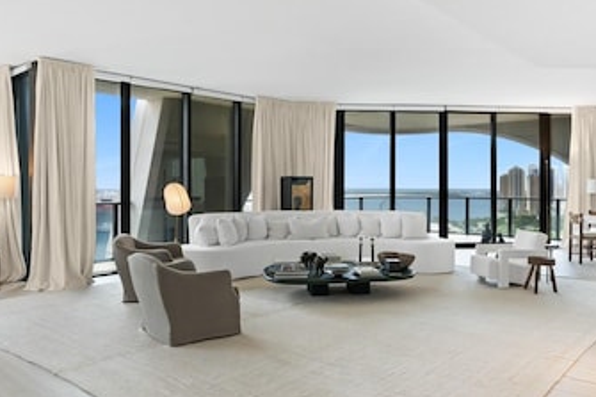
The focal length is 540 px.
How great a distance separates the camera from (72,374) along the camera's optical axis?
3709mm

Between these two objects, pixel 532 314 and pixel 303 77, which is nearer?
pixel 532 314

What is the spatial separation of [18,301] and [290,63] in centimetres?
410

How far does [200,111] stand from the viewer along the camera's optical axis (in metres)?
8.89

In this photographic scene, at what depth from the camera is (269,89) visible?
8860 millimetres

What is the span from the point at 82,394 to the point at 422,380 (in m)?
2.14

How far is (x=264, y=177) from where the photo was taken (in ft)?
31.7

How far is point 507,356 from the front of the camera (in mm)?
3954

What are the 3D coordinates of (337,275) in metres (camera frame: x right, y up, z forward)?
(0.44, -0.84, 5.95)

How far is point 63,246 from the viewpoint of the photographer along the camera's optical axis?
6.72 m

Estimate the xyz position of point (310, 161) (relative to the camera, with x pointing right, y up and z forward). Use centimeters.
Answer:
(25, 71, 1012)

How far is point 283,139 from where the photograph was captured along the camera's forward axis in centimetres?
988

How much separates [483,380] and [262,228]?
194 inches

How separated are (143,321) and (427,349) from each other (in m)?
2.40

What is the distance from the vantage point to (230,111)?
9492 millimetres

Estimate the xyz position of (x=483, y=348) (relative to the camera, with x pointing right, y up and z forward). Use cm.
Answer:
(145, -117, 417)

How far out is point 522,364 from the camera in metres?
3.80

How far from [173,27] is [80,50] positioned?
1.60 meters

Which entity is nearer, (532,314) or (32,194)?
(532,314)

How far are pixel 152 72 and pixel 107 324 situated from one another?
369 centimetres

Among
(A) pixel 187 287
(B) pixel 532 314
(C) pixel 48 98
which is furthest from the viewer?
(C) pixel 48 98

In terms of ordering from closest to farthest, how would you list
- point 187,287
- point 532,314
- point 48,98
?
1. point 187,287
2. point 532,314
3. point 48,98

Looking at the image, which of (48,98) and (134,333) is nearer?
(134,333)
